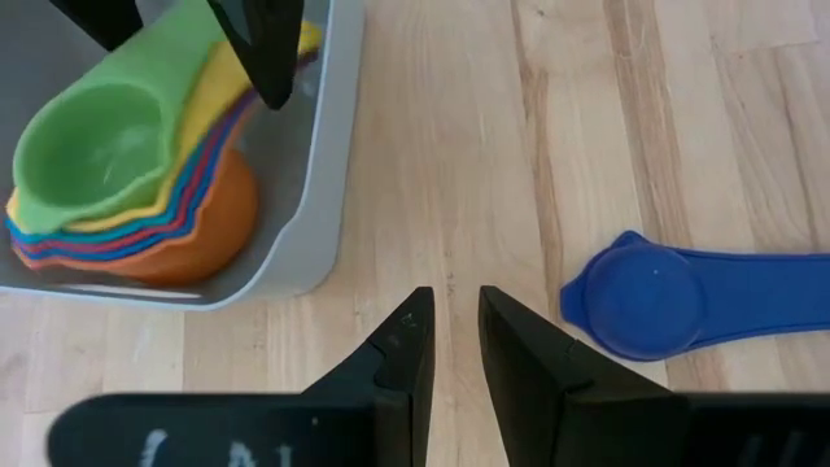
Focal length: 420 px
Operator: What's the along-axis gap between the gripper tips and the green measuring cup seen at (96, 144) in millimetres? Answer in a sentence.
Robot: Ignoring sideways offset, the green measuring cup is ahead of the fingertips along the gripper's axis by 76 millimeters.
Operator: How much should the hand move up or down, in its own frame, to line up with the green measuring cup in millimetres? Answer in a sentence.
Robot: The tool-frame vertical offset from the gripper line to the green measuring cup comes out to 33 millimeters up.
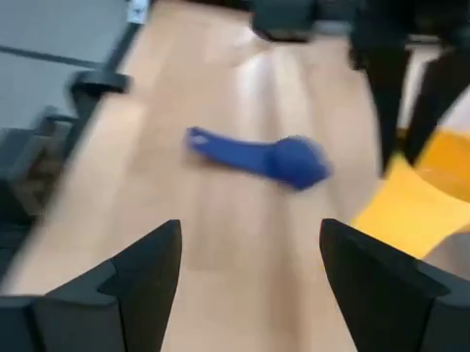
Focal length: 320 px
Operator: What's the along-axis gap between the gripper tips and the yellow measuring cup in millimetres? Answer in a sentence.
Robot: Ignoring sideways offset, the yellow measuring cup is ahead of the fingertips along the gripper's axis by 46 millimeters.
